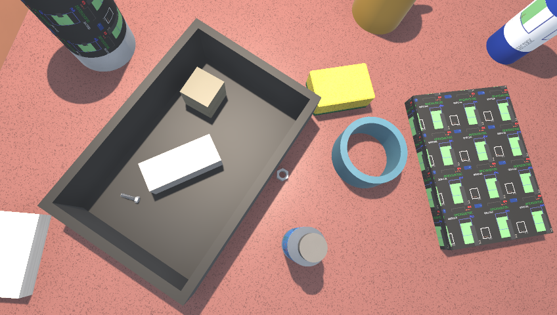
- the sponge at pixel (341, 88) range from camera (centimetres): 47.6
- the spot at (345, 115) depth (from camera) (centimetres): 51.0
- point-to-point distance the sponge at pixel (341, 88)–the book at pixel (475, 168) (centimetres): 22.9
